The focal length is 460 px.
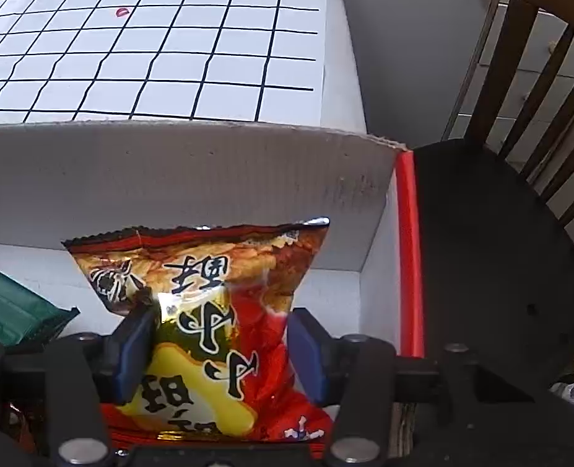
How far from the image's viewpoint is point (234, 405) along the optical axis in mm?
127

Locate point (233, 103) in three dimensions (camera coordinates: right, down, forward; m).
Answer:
(-0.039, -0.096, 0.330)

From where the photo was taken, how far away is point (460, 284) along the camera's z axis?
594mm

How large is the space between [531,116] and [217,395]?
2.293 ft

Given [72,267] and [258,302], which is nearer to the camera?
[258,302]

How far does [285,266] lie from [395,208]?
5.5 cm

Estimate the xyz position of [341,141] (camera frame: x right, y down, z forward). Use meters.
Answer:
(0.021, -0.035, 0.175)

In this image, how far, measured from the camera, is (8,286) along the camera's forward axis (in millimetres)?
183

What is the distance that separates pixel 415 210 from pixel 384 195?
0.126ft

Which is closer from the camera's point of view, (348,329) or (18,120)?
(348,329)

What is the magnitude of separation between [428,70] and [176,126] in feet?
2.352

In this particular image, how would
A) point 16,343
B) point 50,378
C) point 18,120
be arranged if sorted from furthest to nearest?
point 18,120, point 16,343, point 50,378

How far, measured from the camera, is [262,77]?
345mm

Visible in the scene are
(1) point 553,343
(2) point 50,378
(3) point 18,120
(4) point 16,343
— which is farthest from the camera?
(1) point 553,343

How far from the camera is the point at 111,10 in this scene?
398 millimetres

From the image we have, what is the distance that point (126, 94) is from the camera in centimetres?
33.5

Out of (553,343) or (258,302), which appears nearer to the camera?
(258,302)

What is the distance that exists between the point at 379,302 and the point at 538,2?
55.2cm

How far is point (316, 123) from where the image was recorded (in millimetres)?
322

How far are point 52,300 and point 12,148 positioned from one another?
0.340ft

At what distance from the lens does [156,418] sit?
12.5 cm

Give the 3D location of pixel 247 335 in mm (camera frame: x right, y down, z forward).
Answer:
(-11, 30, 132)

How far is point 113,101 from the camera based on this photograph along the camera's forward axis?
0.331 meters
